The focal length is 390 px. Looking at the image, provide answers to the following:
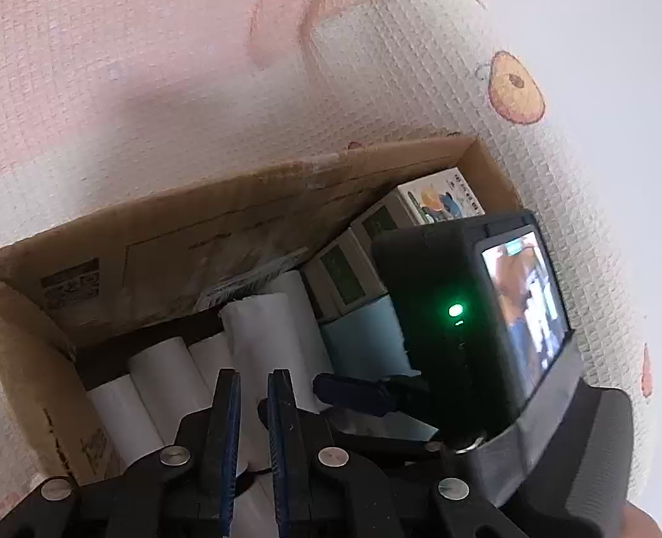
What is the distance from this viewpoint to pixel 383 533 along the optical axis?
56mm

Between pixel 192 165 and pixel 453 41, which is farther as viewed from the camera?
pixel 192 165

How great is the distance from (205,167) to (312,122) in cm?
11.4

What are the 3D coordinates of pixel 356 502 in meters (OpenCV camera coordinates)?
(0.006, 0.043, 0.064)

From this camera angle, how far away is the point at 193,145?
1.177ft

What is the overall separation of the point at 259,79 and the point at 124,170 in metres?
0.164

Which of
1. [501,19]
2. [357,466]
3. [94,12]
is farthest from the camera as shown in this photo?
[501,19]

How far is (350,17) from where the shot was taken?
0.284 metres

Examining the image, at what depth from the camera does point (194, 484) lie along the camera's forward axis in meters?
0.069

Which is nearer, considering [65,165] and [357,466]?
[357,466]

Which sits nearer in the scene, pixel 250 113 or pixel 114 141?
pixel 114 141

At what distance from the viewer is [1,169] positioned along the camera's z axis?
0.230 meters

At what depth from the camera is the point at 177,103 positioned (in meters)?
0.352

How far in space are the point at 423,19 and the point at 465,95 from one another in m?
0.079

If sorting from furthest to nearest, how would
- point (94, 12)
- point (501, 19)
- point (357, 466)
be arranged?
point (501, 19) > point (94, 12) > point (357, 466)

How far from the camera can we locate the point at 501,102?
28.1 cm

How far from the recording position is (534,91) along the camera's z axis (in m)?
0.289

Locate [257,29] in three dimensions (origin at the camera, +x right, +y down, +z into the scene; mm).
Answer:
(-64, -242, 334)

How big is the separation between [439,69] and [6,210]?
14.51 inches

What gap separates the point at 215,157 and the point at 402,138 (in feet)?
0.614

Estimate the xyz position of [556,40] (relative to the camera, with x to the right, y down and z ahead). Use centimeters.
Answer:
(24.3, -23.0, 29.9)

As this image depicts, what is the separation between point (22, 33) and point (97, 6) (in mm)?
70

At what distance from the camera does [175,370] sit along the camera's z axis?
0.762 feet
